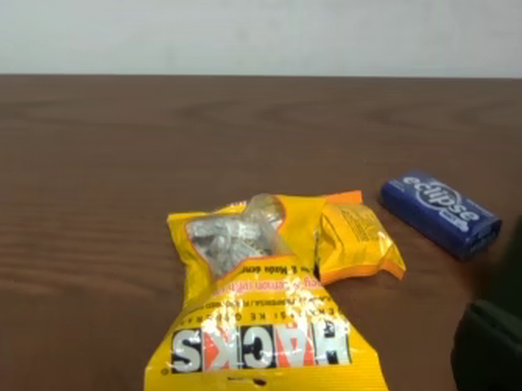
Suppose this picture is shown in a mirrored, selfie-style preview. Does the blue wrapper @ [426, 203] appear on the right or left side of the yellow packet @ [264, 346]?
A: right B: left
B

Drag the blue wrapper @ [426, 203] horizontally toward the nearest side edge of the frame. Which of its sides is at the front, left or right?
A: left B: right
B

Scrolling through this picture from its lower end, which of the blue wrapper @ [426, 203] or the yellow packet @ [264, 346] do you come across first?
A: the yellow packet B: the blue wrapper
A

